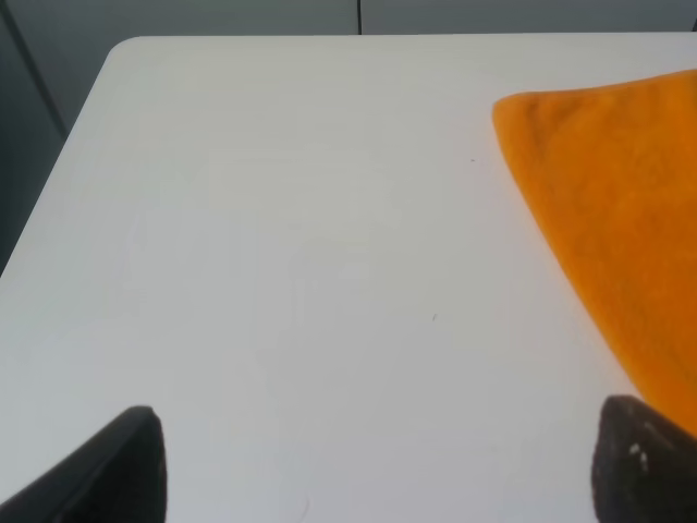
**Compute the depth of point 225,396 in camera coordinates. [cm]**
~40.4 cm

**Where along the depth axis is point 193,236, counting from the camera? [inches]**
~19.3 in

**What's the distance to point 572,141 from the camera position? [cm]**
~53.3 cm

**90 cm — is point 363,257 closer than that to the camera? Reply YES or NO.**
YES

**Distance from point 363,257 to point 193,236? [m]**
~0.127 m

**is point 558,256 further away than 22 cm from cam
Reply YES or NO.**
YES

